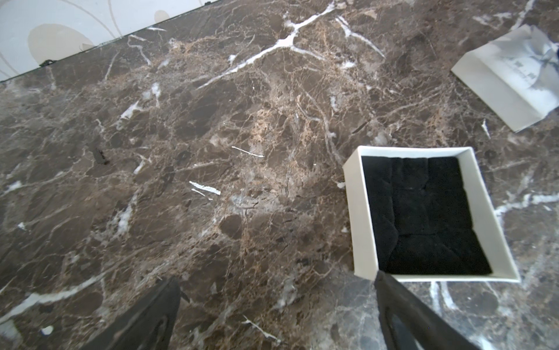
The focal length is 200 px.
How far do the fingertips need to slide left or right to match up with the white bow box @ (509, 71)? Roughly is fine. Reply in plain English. 190 mm right or so.
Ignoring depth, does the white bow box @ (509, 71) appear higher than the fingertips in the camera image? Yes.
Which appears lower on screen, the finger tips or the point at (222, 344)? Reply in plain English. In the 2D image, the point at (222, 344) appears lower than the finger tips.
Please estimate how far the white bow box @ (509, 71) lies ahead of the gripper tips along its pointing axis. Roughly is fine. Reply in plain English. 116 mm forward.
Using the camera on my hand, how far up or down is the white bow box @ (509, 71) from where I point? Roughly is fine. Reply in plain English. Move 86 mm up.
